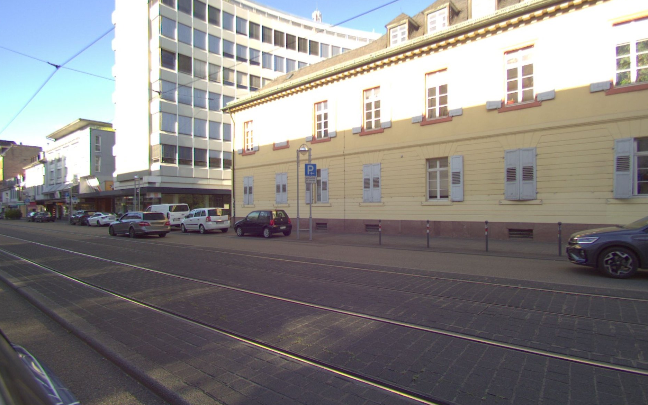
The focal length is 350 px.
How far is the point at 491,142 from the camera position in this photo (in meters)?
14.8

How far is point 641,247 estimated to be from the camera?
275 inches

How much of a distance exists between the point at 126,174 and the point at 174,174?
24.9ft

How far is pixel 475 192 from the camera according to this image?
15208 millimetres

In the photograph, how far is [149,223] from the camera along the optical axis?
58.6 ft

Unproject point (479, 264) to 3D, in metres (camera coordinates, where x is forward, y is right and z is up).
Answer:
(9.18, 4.11, -1.59)

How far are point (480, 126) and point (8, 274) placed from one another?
16.5 m

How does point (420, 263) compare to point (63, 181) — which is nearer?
point (420, 263)

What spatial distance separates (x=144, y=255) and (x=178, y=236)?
11575mm

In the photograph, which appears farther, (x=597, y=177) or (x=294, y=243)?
(x=294, y=243)

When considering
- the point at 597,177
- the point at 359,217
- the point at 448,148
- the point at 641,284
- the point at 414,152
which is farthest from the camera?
the point at 359,217

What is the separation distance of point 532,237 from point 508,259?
16.5 ft

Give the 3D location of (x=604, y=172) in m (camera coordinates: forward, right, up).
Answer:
(12.48, 9.98, 1.02)

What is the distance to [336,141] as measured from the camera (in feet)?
65.8

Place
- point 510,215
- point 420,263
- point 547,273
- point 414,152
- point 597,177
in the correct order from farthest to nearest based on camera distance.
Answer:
point 414,152 → point 510,215 → point 597,177 → point 420,263 → point 547,273

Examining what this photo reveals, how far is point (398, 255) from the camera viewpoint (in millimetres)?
11294

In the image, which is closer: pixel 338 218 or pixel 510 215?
pixel 510 215

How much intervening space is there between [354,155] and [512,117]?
7.82 meters

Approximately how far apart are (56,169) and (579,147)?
72.3 m

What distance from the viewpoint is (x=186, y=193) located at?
3531 cm

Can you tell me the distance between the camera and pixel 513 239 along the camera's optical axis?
14305 millimetres

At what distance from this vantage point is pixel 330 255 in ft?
36.7

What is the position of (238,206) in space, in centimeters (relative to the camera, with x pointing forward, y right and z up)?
(2600, -646, -26)
